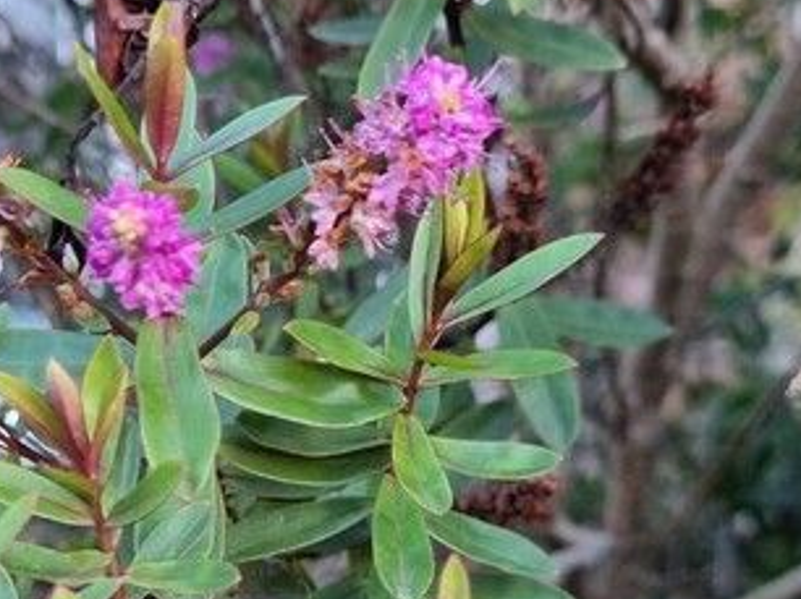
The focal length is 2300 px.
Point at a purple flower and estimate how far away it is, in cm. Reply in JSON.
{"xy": [399, 158], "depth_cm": 54.8}
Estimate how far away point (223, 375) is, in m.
0.548
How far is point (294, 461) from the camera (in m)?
0.564
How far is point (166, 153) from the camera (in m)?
0.532
